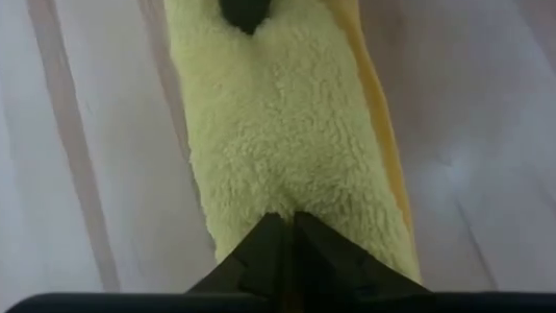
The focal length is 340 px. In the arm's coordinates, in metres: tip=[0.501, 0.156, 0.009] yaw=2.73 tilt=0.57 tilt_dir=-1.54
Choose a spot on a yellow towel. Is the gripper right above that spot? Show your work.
Yellow towel: pixel (288, 157)
Where the gripper would land: (291, 222)
Offset right in the picture ~ 0.003 m
Offset up in the picture ~ 0.021 m
Picture right, in the arm's axes = (cos(yaw), sin(yaw)) = (cos(2.73), sin(2.73)) = (-0.916, 0.400)
Picture up, in the arm's axes = (-sin(yaw), cos(yaw)) = (-0.400, -0.916)
Move = offset right * picture right + offset up * picture up = 0.003 * (-0.916, 0.400) + 0.021 * (-0.400, -0.916) = (-0.011, -0.018) m
New position = tip + move = (0.501, 0.156) + (-0.011, -0.018) = (0.490, 0.138) m
Distance to move = sqrt((-0.011)**2 + (-0.018)**2) = 0.021 m
Lined up (within 0.02 m)? 0.021 >= 0.02, so no
